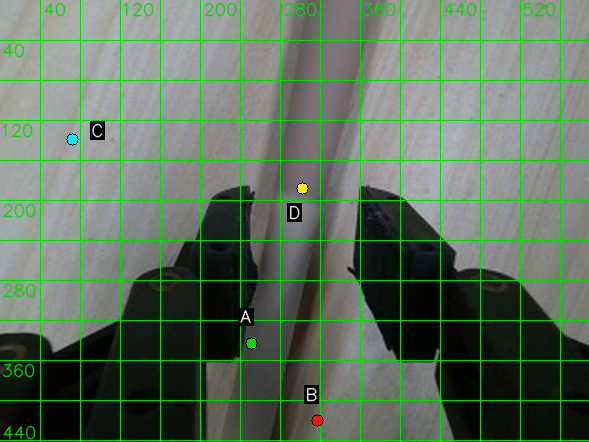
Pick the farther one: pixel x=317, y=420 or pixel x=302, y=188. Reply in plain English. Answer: Pixel x=317, y=420 lies farther out.
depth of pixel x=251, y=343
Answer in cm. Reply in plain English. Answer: Approximately 10.7 centimeters.
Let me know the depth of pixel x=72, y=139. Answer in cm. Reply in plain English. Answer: Roughly 12.5 centimeters.
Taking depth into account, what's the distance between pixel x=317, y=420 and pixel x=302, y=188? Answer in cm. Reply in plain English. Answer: Just about 7.5 centimeters.
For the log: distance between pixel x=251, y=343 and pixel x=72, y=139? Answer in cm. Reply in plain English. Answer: 8.6 centimeters
